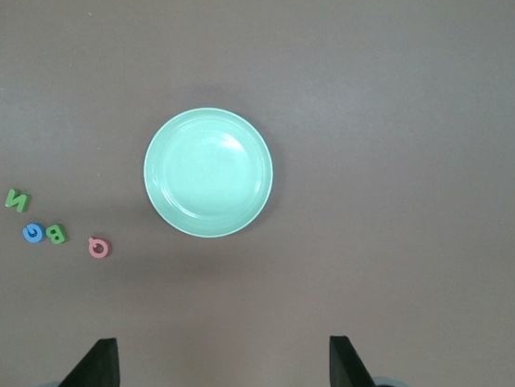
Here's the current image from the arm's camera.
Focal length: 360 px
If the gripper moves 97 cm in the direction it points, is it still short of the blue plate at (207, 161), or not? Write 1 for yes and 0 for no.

0

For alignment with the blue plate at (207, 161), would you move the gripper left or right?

left

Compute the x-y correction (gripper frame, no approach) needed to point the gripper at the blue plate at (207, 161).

left by 4.9 cm, up by 9.4 cm

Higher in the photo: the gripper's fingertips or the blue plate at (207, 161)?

the blue plate at (207, 161)

